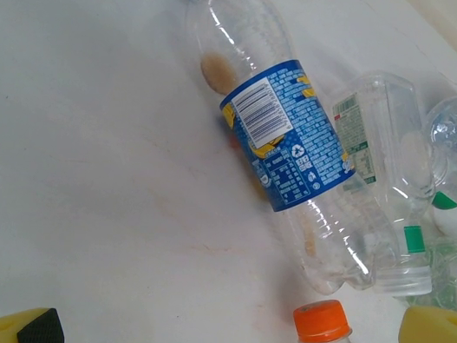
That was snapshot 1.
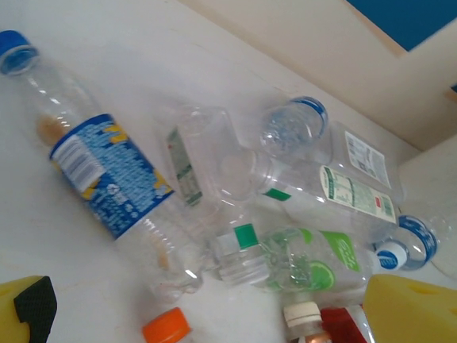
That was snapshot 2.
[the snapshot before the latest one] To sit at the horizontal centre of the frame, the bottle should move left.
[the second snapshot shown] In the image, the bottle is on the left.
